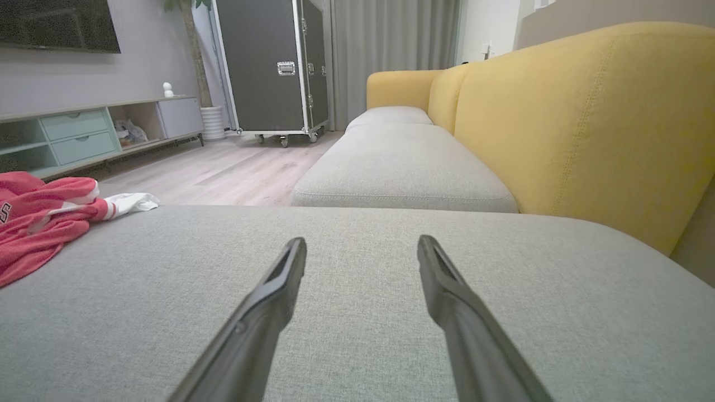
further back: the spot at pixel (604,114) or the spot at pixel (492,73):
The spot at pixel (492,73)
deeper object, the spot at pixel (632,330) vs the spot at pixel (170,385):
The spot at pixel (632,330)
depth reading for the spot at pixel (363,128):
1.368 m
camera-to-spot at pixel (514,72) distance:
0.782 m
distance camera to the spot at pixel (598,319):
0.237 m
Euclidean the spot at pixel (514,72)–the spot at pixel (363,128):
0.723 m
